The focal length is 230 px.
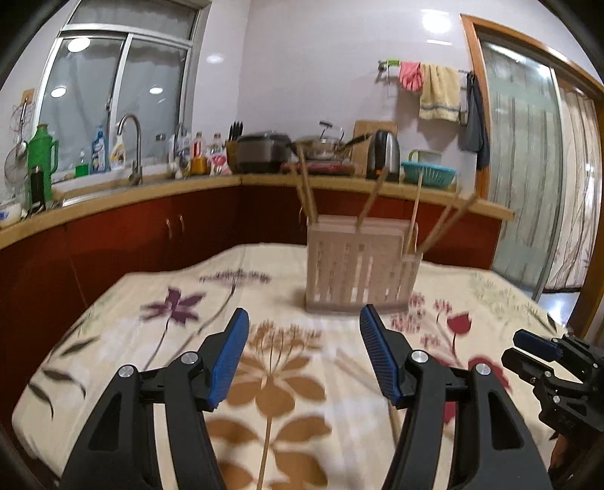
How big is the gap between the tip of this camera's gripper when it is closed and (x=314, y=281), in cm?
21.6

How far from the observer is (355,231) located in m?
0.310

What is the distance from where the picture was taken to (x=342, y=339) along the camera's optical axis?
312 mm

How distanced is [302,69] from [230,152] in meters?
0.799

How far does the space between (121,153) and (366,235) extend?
1.353 m

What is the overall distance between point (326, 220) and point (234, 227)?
2.581ft

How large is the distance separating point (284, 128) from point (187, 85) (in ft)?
2.630

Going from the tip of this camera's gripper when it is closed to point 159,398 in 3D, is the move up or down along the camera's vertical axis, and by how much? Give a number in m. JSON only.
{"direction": "down", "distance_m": 0.018}

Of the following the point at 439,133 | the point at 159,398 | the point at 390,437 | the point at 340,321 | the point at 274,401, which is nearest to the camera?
the point at 159,398

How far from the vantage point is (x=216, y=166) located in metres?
1.151

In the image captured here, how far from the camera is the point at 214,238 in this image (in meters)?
0.942

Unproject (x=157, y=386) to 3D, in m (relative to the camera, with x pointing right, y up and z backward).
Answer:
(-0.053, -0.048, -0.061)

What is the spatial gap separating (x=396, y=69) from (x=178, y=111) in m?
1.465

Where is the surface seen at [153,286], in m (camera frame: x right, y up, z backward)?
(-0.320, -0.070, -0.414)

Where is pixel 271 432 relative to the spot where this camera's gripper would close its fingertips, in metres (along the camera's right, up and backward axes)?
(-0.031, -0.139, -0.042)

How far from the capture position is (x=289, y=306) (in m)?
0.389

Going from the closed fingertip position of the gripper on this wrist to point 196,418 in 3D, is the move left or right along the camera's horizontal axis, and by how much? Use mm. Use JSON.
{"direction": "left", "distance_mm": 30}

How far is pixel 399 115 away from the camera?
3.553 feet

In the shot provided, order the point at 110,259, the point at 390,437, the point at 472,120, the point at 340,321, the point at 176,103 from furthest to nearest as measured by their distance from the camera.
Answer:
the point at 176,103, the point at 472,120, the point at 110,259, the point at 340,321, the point at 390,437

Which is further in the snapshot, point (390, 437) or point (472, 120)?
point (472, 120)

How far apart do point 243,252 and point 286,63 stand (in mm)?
1494

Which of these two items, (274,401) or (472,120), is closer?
(274,401)

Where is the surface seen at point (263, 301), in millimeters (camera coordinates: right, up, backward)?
(-71, -85, -397)

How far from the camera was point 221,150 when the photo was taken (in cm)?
120.8

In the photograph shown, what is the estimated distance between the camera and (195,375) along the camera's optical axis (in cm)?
6.8

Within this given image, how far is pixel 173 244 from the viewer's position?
0.750m

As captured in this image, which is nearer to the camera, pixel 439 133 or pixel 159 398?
pixel 159 398
